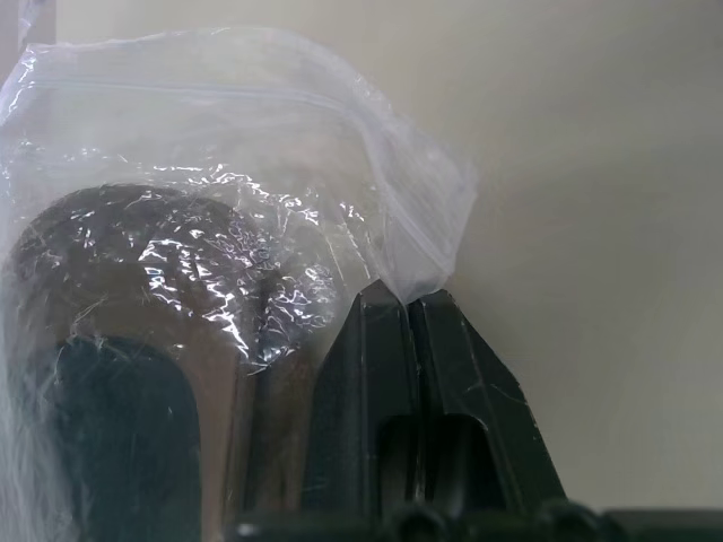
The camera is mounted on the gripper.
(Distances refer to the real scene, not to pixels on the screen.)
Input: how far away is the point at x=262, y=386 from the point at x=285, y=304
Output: Around 1.8 cm.
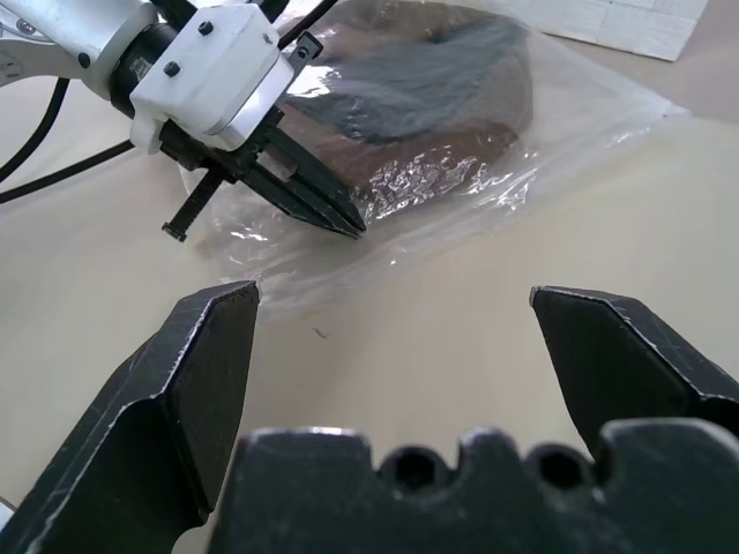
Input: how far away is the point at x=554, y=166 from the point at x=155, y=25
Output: Around 21.3 cm.
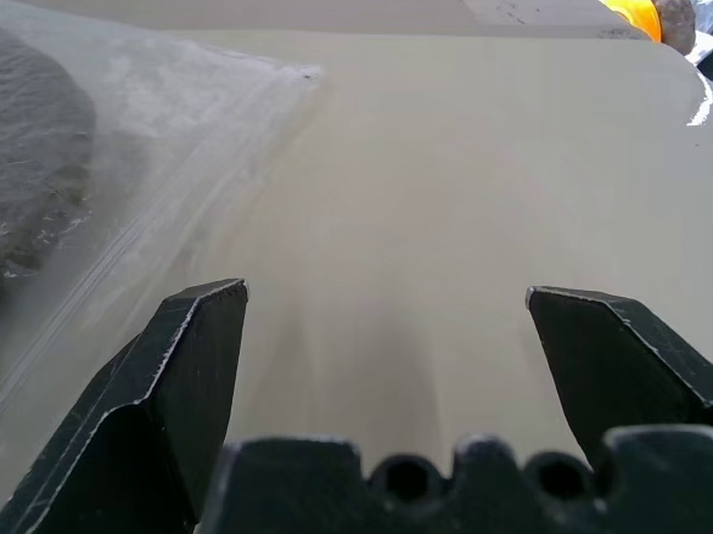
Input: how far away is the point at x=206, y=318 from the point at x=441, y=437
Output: Around 6.8 cm.
